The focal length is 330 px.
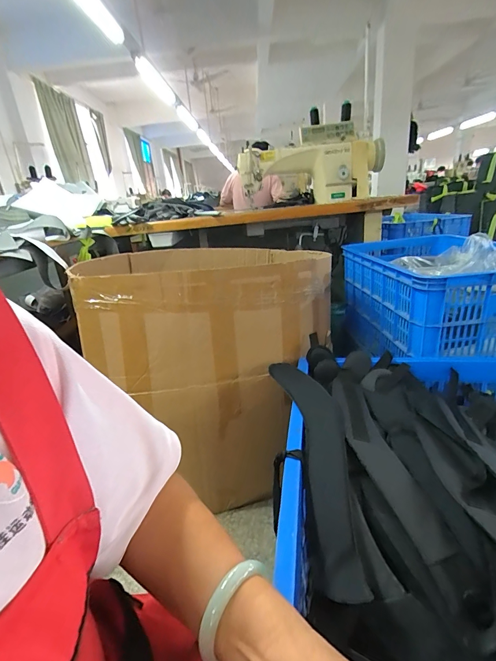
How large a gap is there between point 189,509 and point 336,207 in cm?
115.9

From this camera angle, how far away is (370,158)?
1.310 metres

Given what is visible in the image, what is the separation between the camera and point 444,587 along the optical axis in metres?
0.417

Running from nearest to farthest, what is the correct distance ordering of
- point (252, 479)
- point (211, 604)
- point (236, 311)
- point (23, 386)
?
point (23, 386) → point (211, 604) → point (236, 311) → point (252, 479)

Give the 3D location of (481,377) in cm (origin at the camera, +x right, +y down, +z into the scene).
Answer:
(54.0, 10.9, 76.9)

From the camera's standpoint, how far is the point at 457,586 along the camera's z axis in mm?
414

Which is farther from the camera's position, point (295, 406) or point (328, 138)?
point (328, 138)

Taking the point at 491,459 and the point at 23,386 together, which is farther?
the point at 491,459

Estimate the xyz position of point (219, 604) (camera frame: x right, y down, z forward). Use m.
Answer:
(-0.021, 0.204, 0.248)

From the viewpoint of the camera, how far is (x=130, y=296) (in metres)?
0.688

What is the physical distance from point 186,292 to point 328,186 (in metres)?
0.907

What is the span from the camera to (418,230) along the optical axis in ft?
5.693

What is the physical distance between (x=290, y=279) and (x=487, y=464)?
1.663ft

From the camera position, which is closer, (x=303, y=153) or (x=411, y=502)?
(x=411, y=502)

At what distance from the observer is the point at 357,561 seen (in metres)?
0.429

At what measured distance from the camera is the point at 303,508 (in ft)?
1.709

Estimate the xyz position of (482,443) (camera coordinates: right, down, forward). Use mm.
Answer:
(399, 192, 566)

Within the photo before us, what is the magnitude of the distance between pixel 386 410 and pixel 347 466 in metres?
0.222

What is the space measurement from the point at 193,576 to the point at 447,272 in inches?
29.95

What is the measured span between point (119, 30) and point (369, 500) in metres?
2.851

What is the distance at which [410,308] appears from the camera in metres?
0.828

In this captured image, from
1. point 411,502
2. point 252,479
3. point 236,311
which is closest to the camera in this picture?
point 411,502

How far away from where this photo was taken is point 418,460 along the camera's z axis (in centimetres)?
56.1
